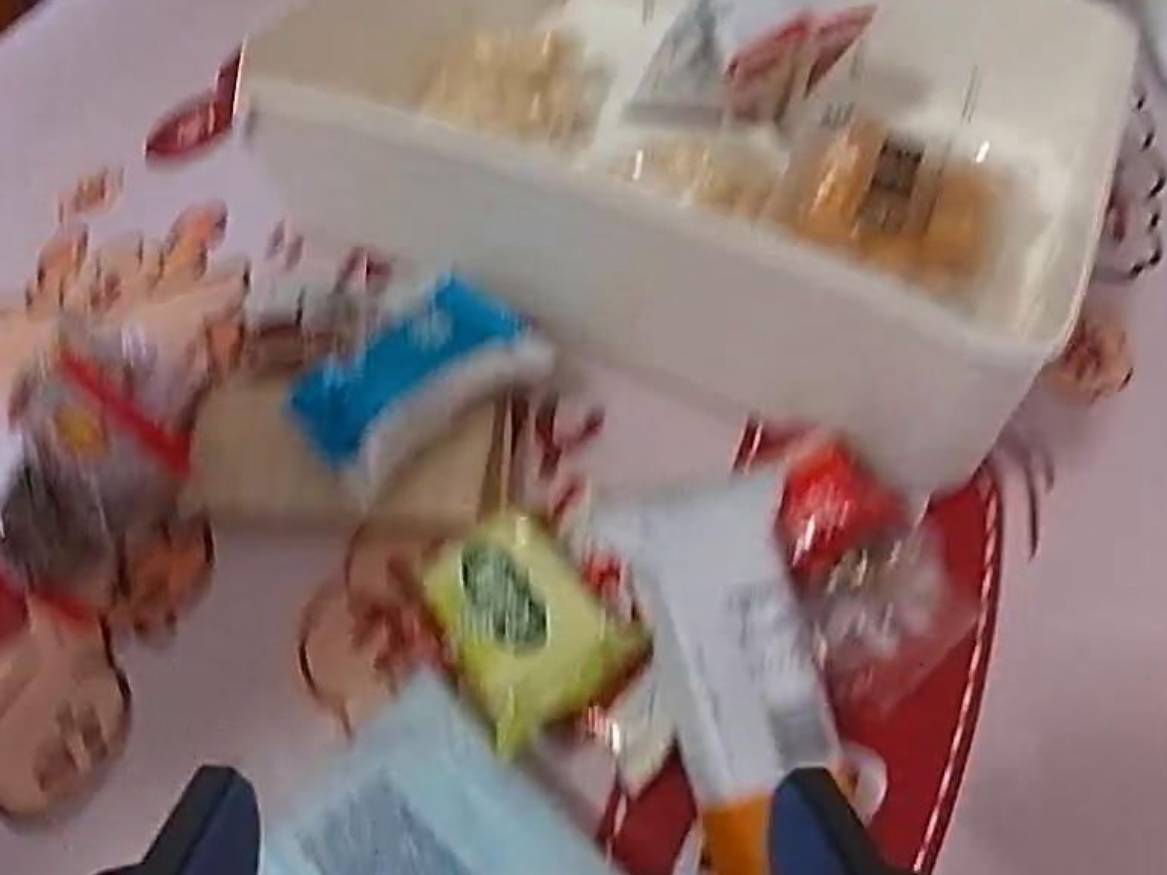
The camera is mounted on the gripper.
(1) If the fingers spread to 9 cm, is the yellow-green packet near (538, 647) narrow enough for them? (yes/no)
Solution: Yes.
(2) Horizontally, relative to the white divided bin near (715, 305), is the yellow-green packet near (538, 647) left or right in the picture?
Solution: Left.
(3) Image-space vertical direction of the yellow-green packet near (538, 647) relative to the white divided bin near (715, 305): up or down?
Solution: Down.
